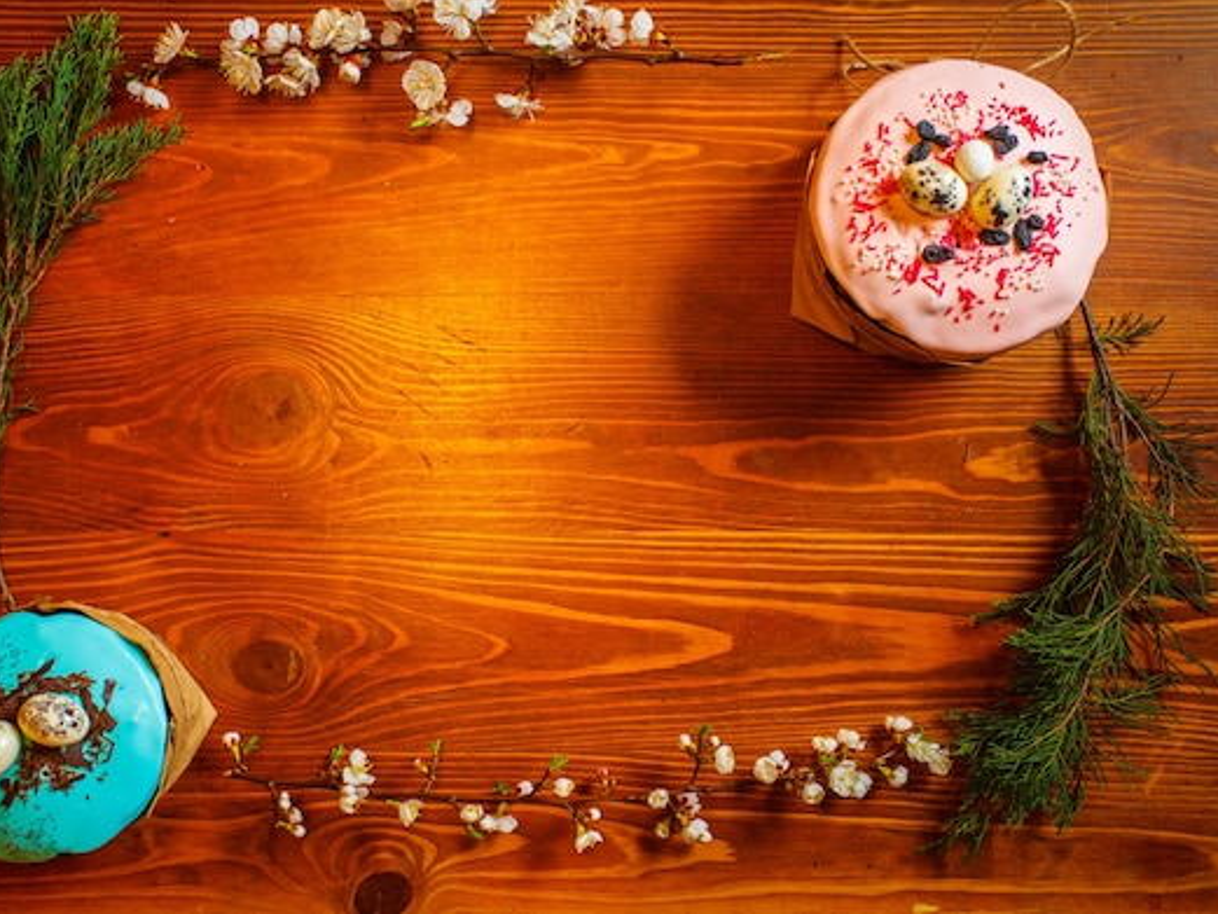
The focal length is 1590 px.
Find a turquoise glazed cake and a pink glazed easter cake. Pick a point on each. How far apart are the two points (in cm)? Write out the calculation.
Turquoise glazed cake: at (40, 735), depth ≈ 66.5 cm
Pink glazed easter cake: at (950, 213), depth ≈ 69.1 cm
Difference across the image ≈ 44.5 cm
Depth difference = 69.1 − 66.5 = 2.6 cm
Straight-line distance = √(difference across the image² + depth difference²) = √(44.5² + 2.6²) = 44.6 cm
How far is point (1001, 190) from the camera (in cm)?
68.2
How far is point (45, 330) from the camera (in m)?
0.806
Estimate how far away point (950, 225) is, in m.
0.696
